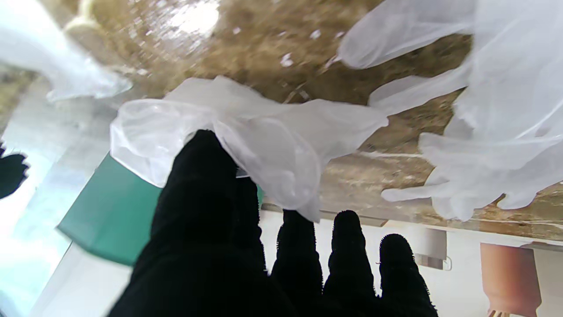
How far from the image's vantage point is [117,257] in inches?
7.84

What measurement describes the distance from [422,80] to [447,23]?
3.8 centimetres

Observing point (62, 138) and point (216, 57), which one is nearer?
point (216, 57)

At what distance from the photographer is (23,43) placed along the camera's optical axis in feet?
0.70

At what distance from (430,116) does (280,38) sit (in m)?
0.12

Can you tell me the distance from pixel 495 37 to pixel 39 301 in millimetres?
1399

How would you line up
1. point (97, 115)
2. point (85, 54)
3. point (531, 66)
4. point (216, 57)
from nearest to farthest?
1. point (531, 66)
2. point (216, 57)
3. point (85, 54)
4. point (97, 115)

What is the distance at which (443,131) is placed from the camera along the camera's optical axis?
18.5 cm

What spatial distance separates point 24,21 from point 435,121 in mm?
332

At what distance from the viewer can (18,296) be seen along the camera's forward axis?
57.87 inches

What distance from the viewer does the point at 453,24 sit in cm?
11.3

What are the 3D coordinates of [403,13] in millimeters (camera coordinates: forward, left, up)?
(115, -57, 71)

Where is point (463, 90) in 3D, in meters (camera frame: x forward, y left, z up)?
(0.145, -0.109, 0.044)

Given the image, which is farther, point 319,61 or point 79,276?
point 79,276

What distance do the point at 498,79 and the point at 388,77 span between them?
0.06 m

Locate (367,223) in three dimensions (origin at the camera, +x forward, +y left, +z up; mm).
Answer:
(513, -176, -131)

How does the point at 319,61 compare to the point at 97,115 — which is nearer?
the point at 319,61

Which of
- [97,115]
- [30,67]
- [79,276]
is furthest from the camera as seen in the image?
[79,276]

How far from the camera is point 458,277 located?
412 millimetres

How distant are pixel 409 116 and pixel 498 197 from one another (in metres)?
0.18

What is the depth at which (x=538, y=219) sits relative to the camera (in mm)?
279

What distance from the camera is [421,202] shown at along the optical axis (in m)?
0.33

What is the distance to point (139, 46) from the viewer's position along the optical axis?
181mm
